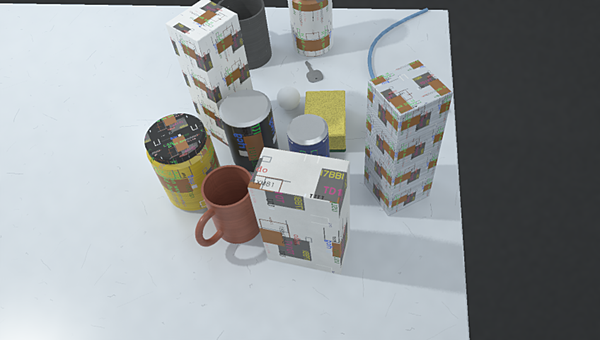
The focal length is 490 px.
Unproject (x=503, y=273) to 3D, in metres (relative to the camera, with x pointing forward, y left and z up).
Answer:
(1.355, -0.568, -0.289)

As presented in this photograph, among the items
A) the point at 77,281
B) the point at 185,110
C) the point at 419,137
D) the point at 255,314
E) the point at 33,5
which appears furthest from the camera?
the point at 33,5

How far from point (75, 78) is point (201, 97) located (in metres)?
0.34

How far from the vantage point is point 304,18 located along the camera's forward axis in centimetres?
83.3

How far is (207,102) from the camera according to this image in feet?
2.37

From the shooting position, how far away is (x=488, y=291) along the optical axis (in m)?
1.33

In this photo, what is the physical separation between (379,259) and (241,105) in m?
0.28

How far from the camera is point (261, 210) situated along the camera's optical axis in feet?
1.82

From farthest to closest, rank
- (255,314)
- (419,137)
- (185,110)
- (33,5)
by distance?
1. (33,5)
2. (185,110)
3. (255,314)
4. (419,137)

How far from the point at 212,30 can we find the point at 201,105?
0.494ft

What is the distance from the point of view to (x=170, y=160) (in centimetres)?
62.0

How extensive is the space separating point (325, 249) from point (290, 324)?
0.10 meters

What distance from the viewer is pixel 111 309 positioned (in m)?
0.63

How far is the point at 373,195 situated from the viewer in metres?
0.70

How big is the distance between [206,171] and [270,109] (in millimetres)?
124

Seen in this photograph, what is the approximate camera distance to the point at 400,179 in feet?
2.04

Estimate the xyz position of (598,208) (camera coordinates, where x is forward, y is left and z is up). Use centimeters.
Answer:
(145.5, -89.6, -11.6)

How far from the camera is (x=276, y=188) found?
1.701 feet

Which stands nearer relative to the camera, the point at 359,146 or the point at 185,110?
the point at 359,146

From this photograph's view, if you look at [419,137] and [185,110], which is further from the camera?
[185,110]

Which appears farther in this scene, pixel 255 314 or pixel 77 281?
pixel 77 281

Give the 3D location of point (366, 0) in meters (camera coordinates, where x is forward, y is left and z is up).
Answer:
(2.193, -0.299, 0.765)

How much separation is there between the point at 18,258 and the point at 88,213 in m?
0.11
